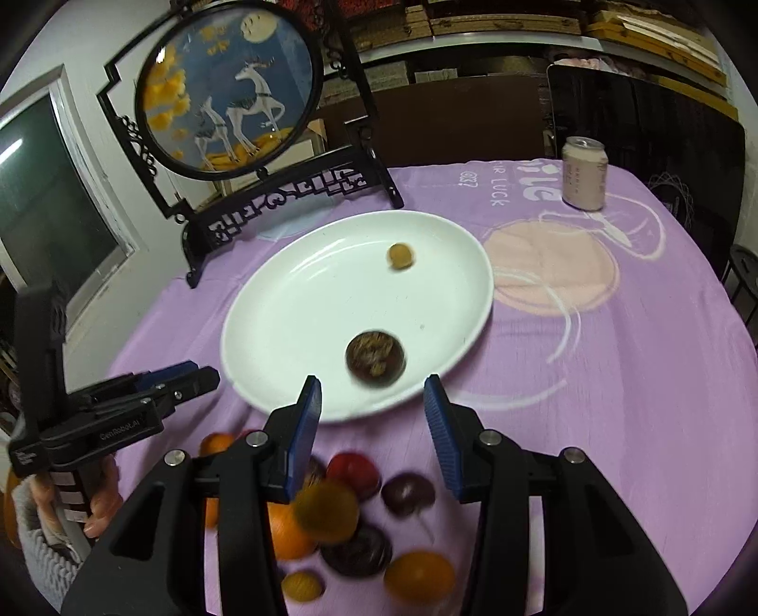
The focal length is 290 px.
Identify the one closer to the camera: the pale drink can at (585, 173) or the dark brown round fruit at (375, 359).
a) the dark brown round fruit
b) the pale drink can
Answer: a)
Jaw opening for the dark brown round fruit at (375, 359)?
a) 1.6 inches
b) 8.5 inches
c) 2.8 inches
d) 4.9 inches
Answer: a)
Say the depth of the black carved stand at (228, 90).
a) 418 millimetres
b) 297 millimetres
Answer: b)
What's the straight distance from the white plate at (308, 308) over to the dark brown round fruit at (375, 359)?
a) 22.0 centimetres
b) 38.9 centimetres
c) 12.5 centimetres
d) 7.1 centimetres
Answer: c)
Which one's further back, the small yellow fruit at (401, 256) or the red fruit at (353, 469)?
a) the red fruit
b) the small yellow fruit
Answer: b)
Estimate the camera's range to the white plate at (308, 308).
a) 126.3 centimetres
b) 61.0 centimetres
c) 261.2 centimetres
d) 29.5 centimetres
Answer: d)
